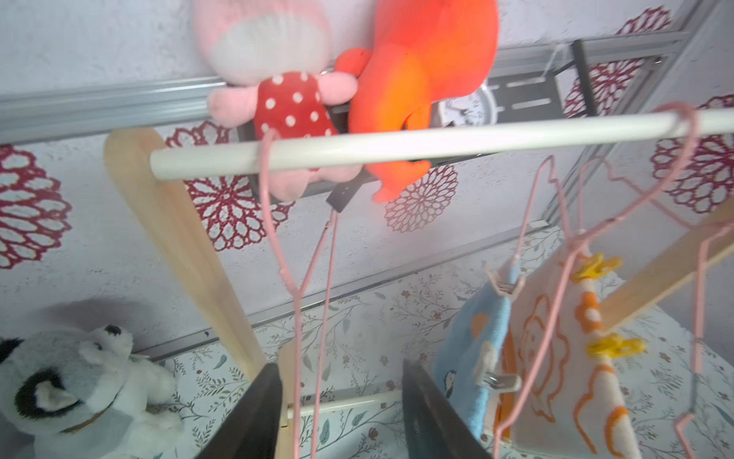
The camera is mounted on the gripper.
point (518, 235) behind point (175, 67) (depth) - 19 inches
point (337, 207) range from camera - 11 inches
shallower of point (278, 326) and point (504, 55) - point (504, 55)
